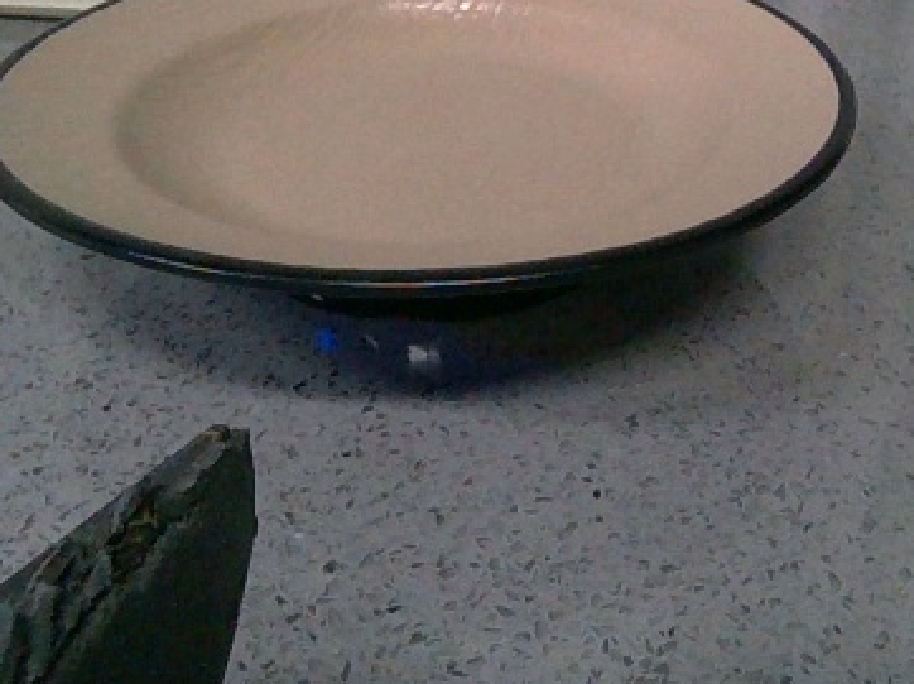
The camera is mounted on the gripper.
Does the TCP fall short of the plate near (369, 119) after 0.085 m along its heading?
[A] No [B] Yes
[B] Yes
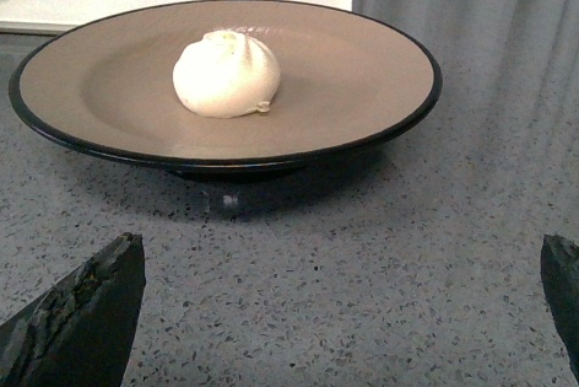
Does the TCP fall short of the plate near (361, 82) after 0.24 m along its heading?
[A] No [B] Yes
[A] No
